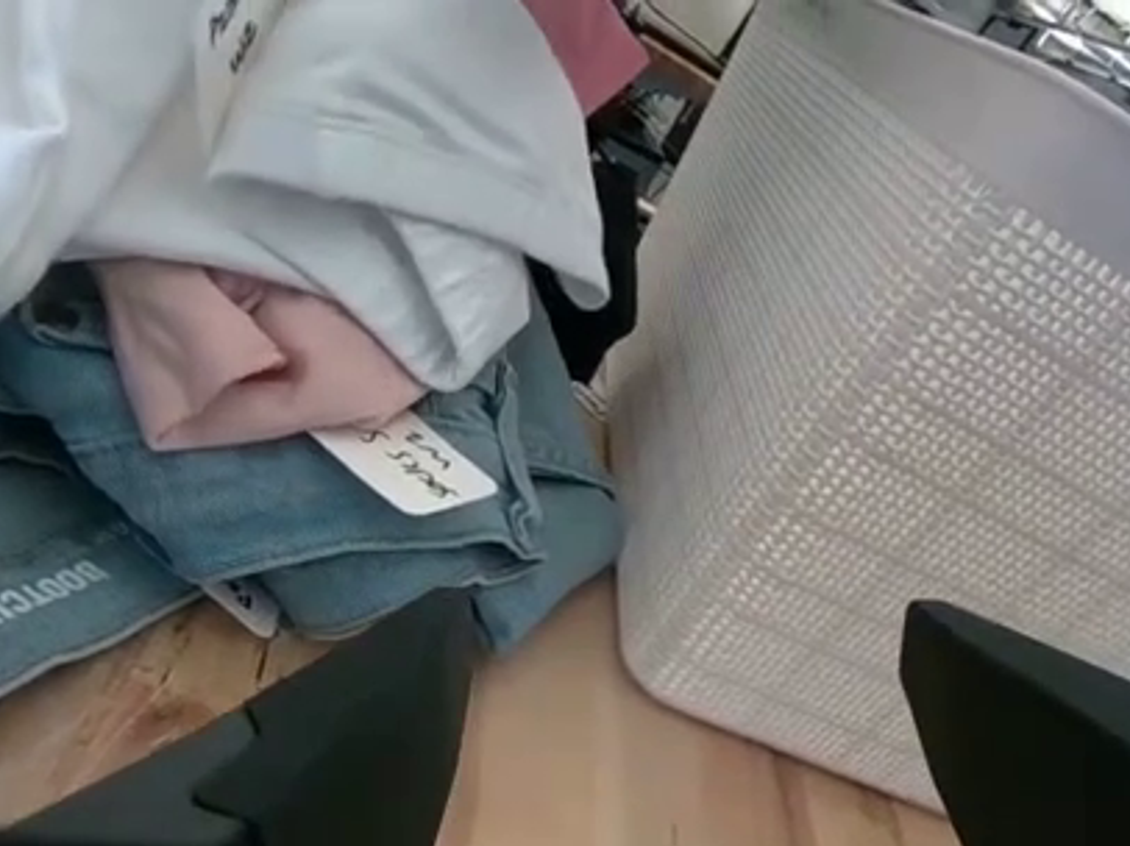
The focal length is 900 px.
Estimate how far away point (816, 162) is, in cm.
31.6
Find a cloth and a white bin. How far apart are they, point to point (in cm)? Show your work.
Cloth: at (251, 365), depth ≈ 22.5 cm
White bin: at (1014, 390), depth ≈ 23.8 cm
Difference across the image ≈ 19.8 cm
Depth difference = 23.8 − 22.5 = 1.3 cm
Total distance = √(difference across the image² + depth difference²) = √(19.8² + 1.3²) = 19.8 cm
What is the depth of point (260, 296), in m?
0.235
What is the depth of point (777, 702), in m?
0.316
